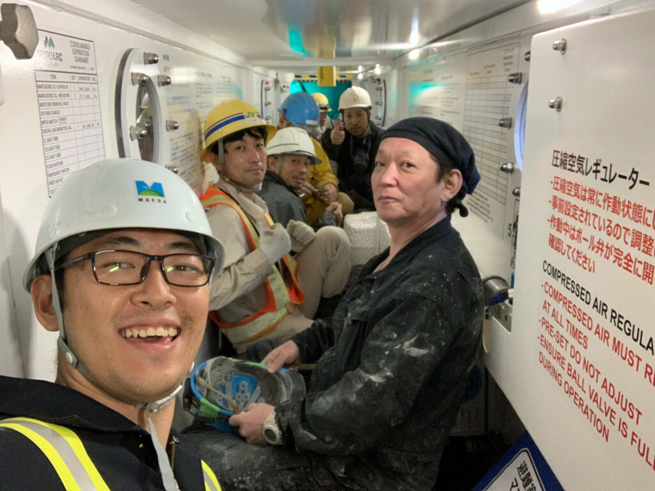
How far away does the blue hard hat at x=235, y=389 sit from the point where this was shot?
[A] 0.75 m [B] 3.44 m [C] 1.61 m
[C]
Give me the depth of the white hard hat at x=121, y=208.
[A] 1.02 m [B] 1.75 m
[A]
